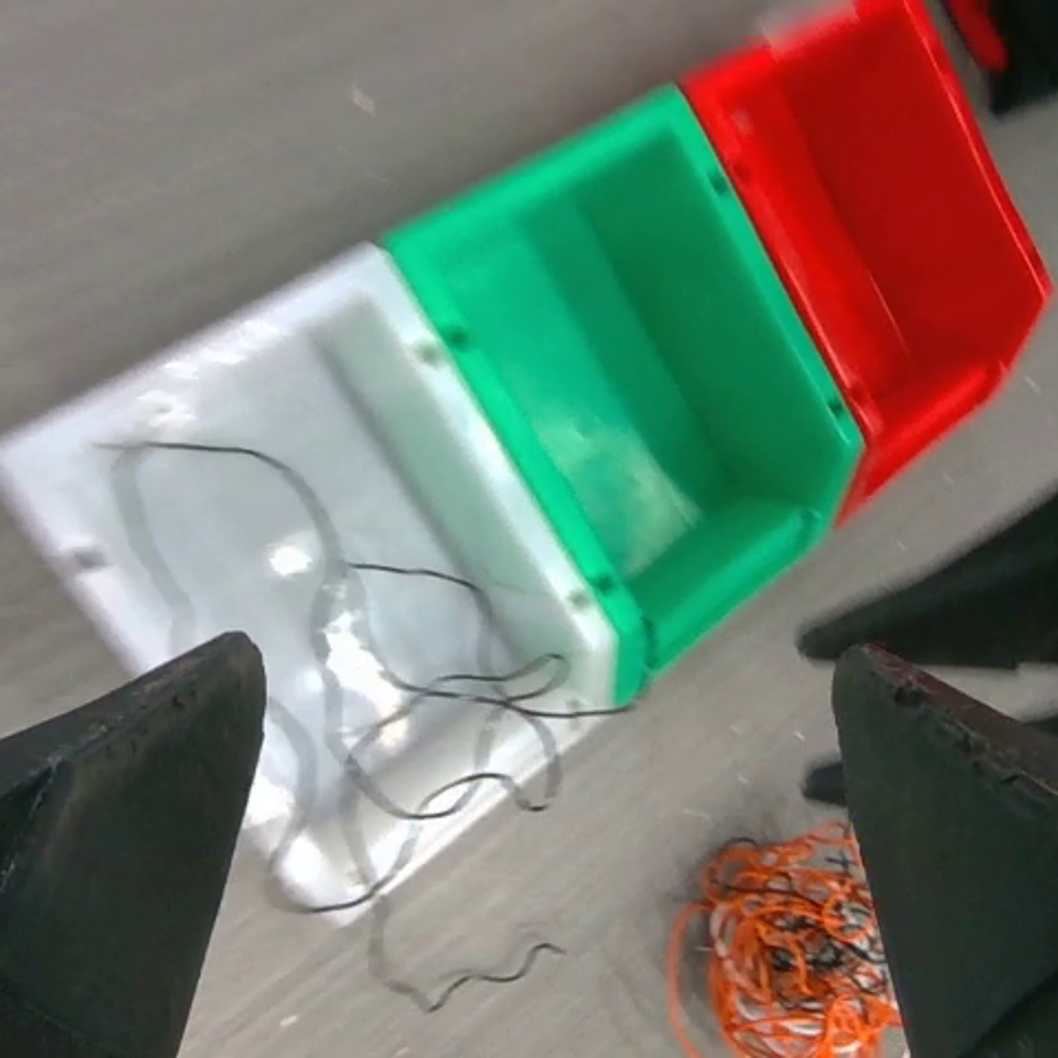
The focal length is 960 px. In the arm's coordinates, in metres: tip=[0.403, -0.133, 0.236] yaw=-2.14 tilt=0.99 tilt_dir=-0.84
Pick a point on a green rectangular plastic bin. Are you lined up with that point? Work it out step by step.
Green rectangular plastic bin: pixel (589, 270)
Where the gripper would land if it went straight down: (329, 621)
Gap right in the picture ≈ 0.102 m
Gap up in the picture ≈ 0.143 m
Picture right, in the arm's axes = (cos(yaw), sin(yaw)) = (cos(-2.14), sin(-2.14)) = (-0.539, -0.842)
Picture up, in the arm's axes = (-sin(yaw), cos(yaw)) = (0.842, -0.539)
Move = gap right × picture right + gap up × picture up = 0.102 × (-0.539, -0.842) + 0.143 × (0.842, -0.539) = (0.065, -0.163) m
New position = tip + move = (0.403, -0.133) + (0.065, -0.163) = (0.468, -0.296) m
Distance to move = √(0.065² + (-0.163)²) = 0.175 m
Lined up (within 0.02 m)? 0.175 ≥ 0.02, so no
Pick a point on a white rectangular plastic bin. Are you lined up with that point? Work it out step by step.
White rectangular plastic bin: pixel (179, 534)
Where the gripper would land if it went straight down: (329, 621)
Gap right in the picture ≈ -0.052 m
Gap up in the picture ≈ 0.031 m
Picture right, in the arm's axes = (cos(yaw), sin(yaw)) = (cos(-2.14), sin(-2.14)) = (-0.539, -0.842)
Picture up, in the arm's axes = (-sin(yaw), cos(yaw)) = (0.842, -0.539)
Move = gap right × picture right + gap up × picture up = -0.052 × (-0.539, -0.842) + 0.031 × (0.842, -0.539) = (0.054, 0.027) m
New position = tip + move = (0.403, -0.133) + (0.054, 0.027) = (0.457, -0.106) m
Distance to move = √(0.054² + 0.027²) = 0.060 m
Lined up (within 0.02 m)? 0.060 ≥ 0.02, so no
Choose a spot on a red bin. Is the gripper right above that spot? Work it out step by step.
Red bin: pixel (836, 120)
Where the gripper would land if it went straight down: (329, 621)
Gap right in the picture ≈ 0.213 m
Gap up in the picture ≈ 0.218 m
Picture right, in the arm's axes = (cos(yaw), sin(yaw)) = (cos(-2.14), sin(-2.14)) = (-0.539, -0.842)
Picture up, in the arm's axes = (-sin(yaw), cos(yaw)) = (0.842, -0.539)
Move = gap right × picture right + gap up × picture up = 0.213 × (-0.539, -0.842) + 0.218 × (0.842, -0.539) = (0.069, -0.297) m
New position = tip + move = (0.403, -0.133) + (0.069, -0.297) = (0.472, -0.430) m
Distance to move = √(0.069² + (-0.297)²) = 0.305 m
Lined up (within 0.02 m)? 0.305 ≥ 0.02, so no
